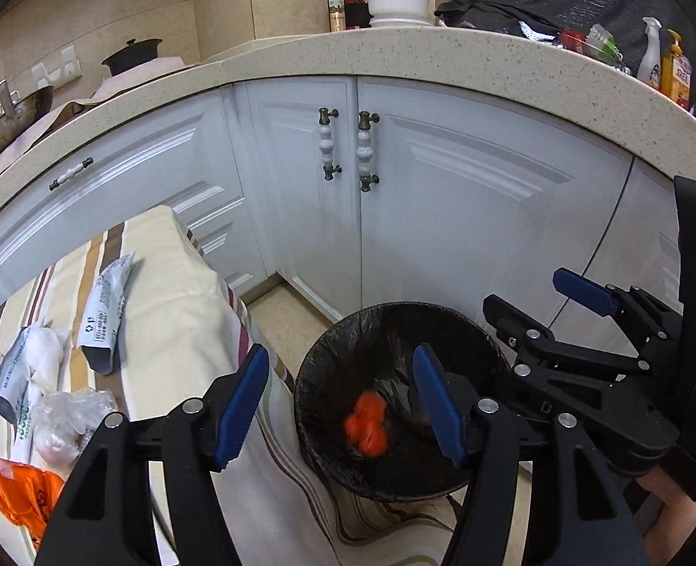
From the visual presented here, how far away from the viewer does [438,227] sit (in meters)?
0.36

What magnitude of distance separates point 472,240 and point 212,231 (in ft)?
2.13

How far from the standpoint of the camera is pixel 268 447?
17.3 cm

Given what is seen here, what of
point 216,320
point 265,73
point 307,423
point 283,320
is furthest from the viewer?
point 283,320

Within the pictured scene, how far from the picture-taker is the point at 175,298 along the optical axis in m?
0.20

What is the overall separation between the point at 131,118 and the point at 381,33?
0.52 metres

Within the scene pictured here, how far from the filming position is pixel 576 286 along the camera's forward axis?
0.510 feet

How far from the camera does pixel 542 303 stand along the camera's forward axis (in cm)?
29.6

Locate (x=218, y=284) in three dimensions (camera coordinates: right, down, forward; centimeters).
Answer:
(-10.9, 0.2, 22.7)

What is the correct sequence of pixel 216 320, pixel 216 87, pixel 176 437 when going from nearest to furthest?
pixel 176 437, pixel 216 320, pixel 216 87

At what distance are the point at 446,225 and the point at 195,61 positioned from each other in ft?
3.80

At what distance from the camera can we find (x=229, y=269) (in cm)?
82.0

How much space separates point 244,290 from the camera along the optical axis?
0.90m

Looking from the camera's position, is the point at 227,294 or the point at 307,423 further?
the point at 307,423

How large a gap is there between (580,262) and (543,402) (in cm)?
23.4

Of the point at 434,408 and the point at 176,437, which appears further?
the point at 434,408

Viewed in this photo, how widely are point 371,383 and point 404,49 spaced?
43.5 cm

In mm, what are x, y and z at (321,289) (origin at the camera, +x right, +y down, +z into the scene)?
(-69, 16, 760)

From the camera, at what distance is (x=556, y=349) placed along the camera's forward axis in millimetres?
98

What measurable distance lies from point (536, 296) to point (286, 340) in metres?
0.73

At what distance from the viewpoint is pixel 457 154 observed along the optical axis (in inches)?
11.19

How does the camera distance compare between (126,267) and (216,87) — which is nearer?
(126,267)

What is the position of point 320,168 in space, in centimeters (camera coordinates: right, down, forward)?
(-4.8, -19.9, 47.4)
